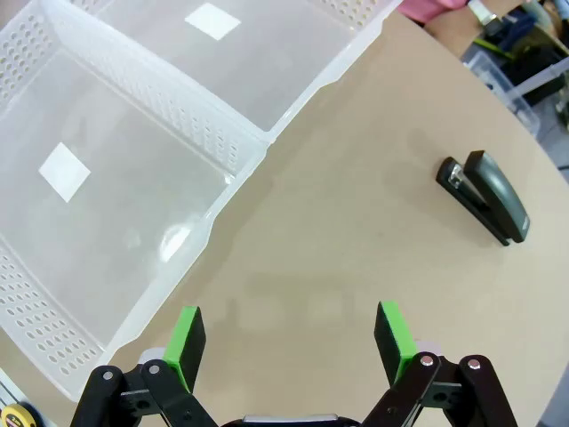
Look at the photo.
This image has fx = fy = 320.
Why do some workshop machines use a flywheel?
A flywheel stores rotational energy, which helps keep the machine's speed steady.
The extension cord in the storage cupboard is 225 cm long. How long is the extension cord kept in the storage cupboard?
225 cm
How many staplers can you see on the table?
There is one stapler on the table.
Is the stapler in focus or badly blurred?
Mostly in focus, slightly soft.
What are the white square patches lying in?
The white squares are in the translucent white plastic baskets.
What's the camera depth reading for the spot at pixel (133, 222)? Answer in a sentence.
The depth of the spot at pixel (133, 222) is 9.7 inches.
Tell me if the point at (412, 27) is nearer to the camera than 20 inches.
Yes
